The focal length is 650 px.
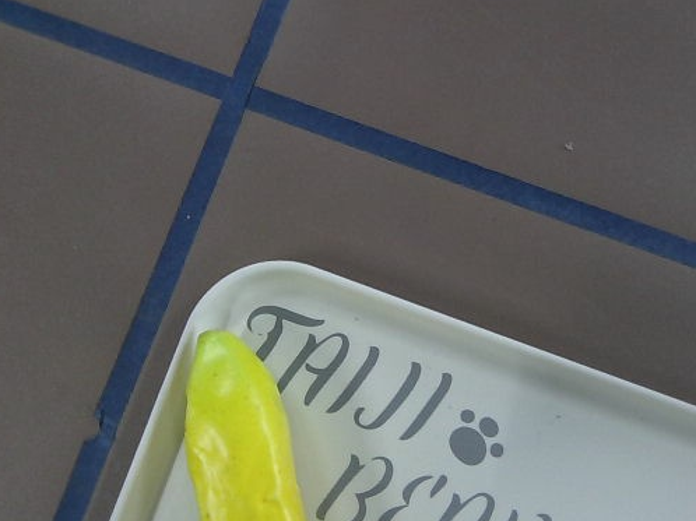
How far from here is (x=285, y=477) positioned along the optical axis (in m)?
0.211

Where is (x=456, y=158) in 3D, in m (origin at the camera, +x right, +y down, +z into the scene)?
(0.042, -0.039, 0.247)

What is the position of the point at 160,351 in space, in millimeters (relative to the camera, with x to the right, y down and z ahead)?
(-69, 34, 245)

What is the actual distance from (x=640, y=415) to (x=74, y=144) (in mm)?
235

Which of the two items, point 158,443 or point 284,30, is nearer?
point 158,443

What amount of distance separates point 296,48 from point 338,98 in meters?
0.026

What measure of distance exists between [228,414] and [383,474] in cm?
6.4

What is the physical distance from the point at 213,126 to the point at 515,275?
0.422 feet

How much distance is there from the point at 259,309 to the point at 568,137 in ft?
0.442

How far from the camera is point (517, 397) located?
236mm

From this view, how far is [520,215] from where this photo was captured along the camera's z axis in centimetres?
24.4

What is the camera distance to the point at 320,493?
0.774ft

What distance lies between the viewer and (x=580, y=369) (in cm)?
23.1

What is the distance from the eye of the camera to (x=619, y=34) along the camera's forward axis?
0.250 m

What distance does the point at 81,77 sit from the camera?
0.258m

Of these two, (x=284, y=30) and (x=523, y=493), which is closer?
(x=523, y=493)

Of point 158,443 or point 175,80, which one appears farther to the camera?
point 175,80

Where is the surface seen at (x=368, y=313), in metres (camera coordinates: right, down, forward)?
(0.008, 0.020, 0.240)

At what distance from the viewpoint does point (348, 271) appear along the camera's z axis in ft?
0.802

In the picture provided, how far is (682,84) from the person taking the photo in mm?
246

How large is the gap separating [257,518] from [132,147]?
0.144 m
